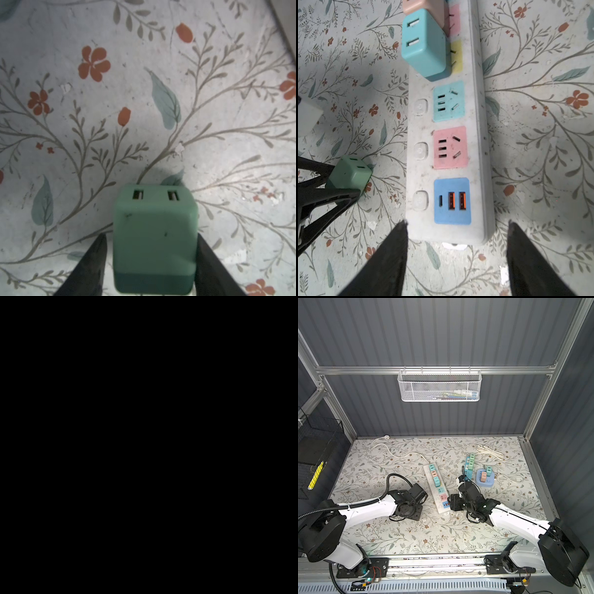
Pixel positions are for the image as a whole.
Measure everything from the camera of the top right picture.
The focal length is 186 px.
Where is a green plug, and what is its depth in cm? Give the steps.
Position in the image: (348, 177)
Edges: (333, 170), (368, 181)
Span in the image = sqrt((368 - 333)**2 + (181 - 170)**2) = 37 px
Real span ~ 4.4 cm
Distance = focal length * real span / span in the image = 186 * 4.4 / 37 = 22.1 cm
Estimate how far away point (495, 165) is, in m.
0.176
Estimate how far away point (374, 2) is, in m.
0.316
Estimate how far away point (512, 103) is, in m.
0.182
